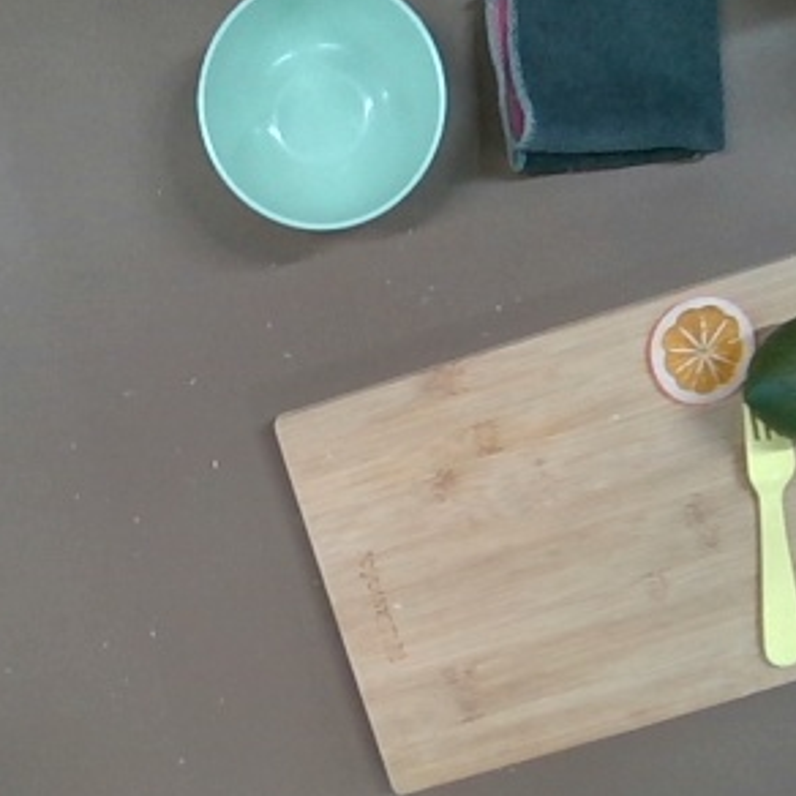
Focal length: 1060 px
Relative position in the image: is the cutting board at (532, 527) right or left of the blue bowl at (320, 91)?
A: right
B: left
A
Do you think the blue bowl at (320, 91) is narrow enough for the gripper fingers if they open to 90 millimeters?
A: Yes
B: No
B
To land on the blue bowl at (320, 91), should the cutting board at (532, 527) move up or down on screen?
A: down
B: up
B
